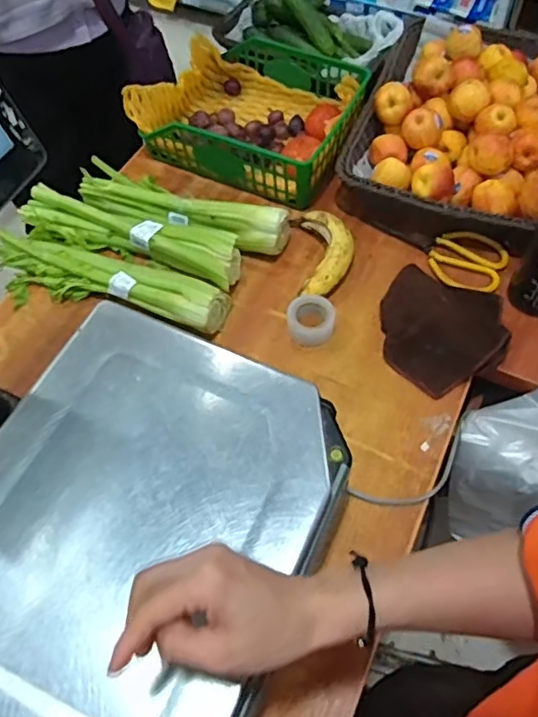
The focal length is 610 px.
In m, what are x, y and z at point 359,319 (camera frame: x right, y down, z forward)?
(0.119, -0.051, 0.788)

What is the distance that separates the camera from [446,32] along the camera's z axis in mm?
989

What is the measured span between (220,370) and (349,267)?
1.047 ft

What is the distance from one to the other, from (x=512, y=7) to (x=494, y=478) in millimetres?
1816

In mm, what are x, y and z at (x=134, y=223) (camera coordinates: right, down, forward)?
(-185, -187, 839)

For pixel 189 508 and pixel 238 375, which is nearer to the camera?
pixel 189 508

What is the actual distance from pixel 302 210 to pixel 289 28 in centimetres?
37.1

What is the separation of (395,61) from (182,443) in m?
0.745

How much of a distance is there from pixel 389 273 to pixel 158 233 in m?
0.316

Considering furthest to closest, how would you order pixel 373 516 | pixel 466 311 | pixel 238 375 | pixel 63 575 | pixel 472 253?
1. pixel 472 253
2. pixel 466 311
3. pixel 373 516
4. pixel 238 375
5. pixel 63 575

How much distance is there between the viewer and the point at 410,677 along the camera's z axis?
538 millimetres

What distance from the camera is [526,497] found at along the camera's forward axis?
2.398 ft

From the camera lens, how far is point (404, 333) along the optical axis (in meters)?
0.734

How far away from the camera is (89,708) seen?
0.458 m

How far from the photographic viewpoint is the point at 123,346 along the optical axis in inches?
23.47

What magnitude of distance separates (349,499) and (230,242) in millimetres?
353

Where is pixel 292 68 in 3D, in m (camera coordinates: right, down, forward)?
(0.038, -0.479, 0.970)

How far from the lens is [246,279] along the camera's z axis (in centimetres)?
82.7

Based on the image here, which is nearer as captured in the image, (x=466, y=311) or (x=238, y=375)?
(x=238, y=375)

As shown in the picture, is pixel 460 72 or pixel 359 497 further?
pixel 460 72

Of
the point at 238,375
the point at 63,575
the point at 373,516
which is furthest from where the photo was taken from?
the point at 373,516

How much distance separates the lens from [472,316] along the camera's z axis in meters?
0.736

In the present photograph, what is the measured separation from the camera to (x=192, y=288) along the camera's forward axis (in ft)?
2.487
